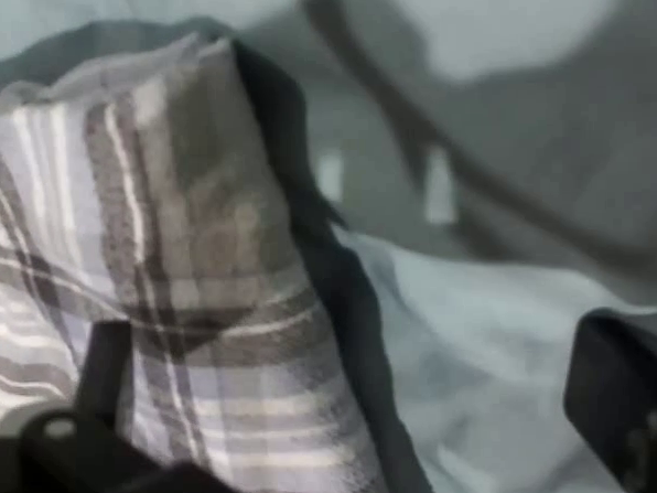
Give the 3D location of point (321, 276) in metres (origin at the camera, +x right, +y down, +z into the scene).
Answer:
(-0.002, 0.007, 0.186)

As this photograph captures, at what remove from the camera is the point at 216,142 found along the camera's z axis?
0.156 metres

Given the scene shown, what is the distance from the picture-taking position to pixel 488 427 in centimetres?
18.3

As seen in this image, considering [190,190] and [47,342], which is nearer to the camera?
[190,190]

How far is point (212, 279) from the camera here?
162 millimetres

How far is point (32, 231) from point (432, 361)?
0.317 ft

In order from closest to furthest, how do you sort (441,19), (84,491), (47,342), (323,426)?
(84,491)
(441,19)
(323,426)
(47,342)

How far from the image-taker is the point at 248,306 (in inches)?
6.41

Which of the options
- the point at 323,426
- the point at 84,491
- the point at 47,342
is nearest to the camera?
the point at 84,491

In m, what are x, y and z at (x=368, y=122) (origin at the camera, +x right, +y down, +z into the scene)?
(0.007, -0.023, 0.157)

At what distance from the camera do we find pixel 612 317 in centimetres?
15.1

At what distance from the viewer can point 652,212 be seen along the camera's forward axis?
137 millimetres

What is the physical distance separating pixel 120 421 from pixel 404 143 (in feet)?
0.239

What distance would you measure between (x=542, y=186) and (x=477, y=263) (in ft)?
0.073

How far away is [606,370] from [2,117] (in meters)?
0.131

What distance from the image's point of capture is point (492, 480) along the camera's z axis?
0.625ft

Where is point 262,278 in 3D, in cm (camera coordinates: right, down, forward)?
(-1.3, 0.6, 16.2)

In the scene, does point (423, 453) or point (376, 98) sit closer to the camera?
point (376, 98)

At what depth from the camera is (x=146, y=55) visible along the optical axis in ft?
0.549

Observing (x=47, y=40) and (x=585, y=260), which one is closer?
(x=585, y=260)

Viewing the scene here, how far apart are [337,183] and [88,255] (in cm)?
5.5

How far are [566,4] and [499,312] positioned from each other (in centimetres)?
6.1

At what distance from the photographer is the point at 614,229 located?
142 mm
